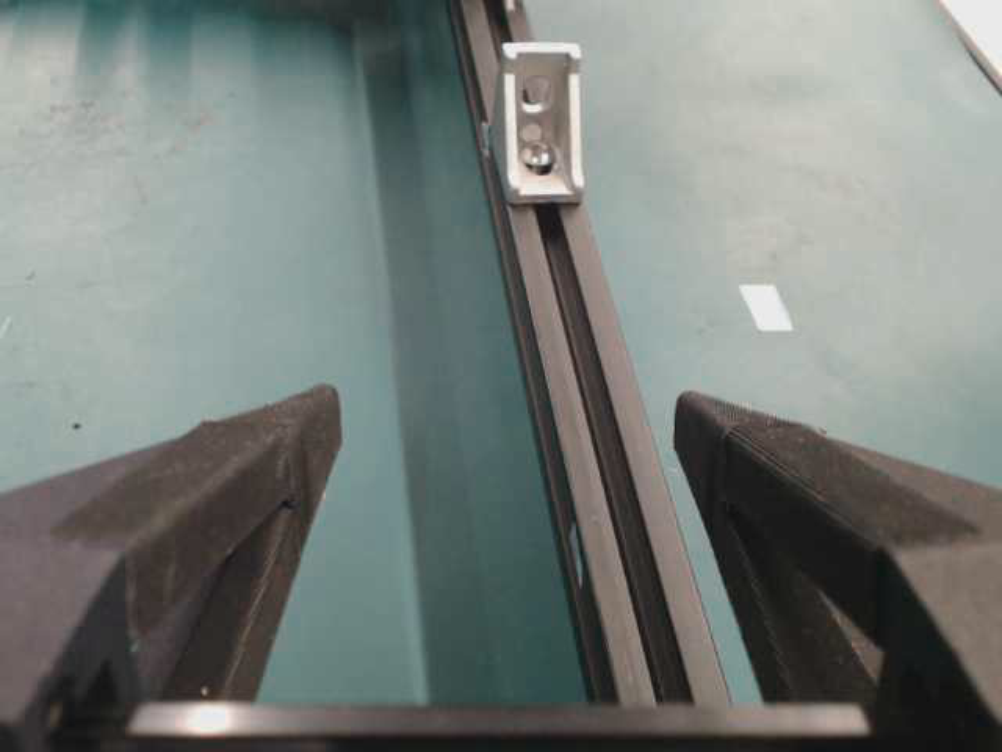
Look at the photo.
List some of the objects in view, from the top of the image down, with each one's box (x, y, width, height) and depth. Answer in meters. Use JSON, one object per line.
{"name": "silver metal corner bracket", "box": [490, 42, 94, 162], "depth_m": 0.244}
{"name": "metal bolt", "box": [520, 141, 36, 34], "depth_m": 0.242}

